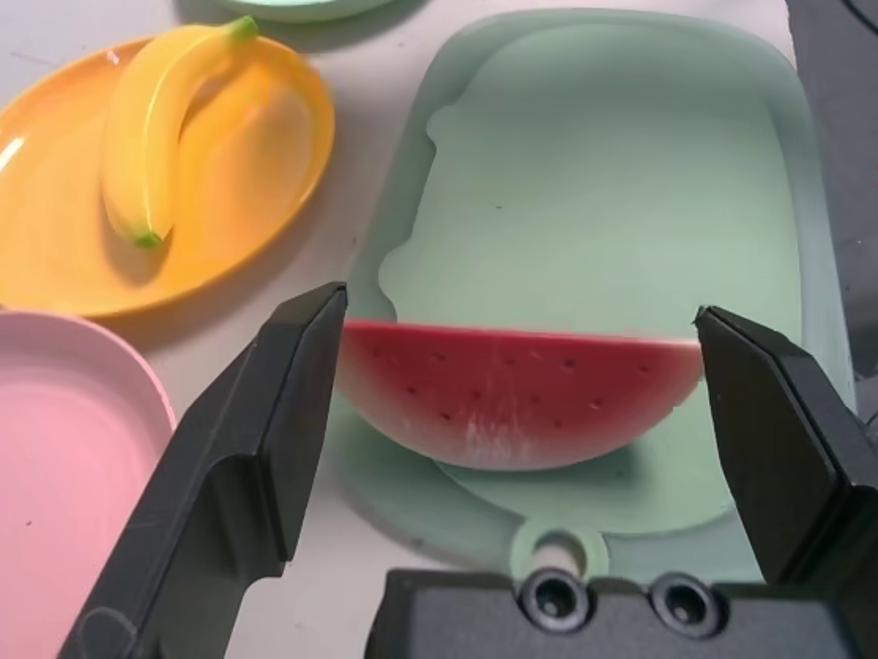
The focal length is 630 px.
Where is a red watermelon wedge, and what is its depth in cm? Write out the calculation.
Position in the image: (473, 398)
Edges: (342, 389), (671, 409)
Size in pixels = sqrt((671 - 342)^2 + (409 - 389)^2) = 330 px
True size: about 9.7 cm
Depth = focal length * true size / size in pixels = 630 * 9.7 / 330 = 18.5 cm
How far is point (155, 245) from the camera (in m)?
0.272
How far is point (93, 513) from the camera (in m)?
0.220
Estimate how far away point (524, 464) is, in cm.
19.9
